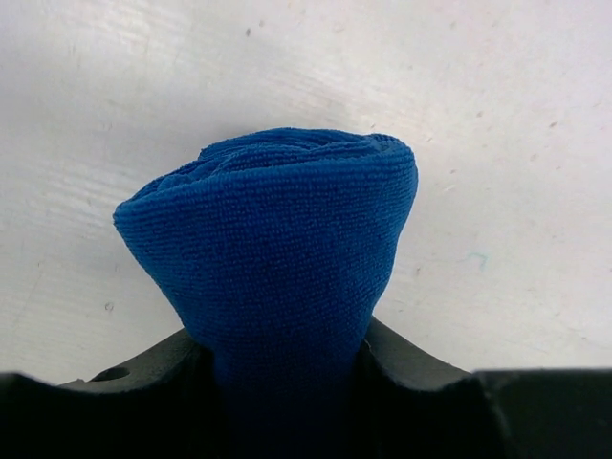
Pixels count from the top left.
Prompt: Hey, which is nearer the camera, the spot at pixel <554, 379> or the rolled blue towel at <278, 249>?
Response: The spot at pixel <554, 379>.

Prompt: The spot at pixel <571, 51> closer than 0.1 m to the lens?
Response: No.

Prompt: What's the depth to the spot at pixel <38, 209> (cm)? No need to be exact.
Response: 16 cm.

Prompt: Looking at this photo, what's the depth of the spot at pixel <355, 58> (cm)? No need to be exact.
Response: 17 cm.

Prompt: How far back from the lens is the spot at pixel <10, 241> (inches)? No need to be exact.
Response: 6 in.

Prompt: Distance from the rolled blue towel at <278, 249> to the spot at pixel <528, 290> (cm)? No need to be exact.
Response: 20 cm.

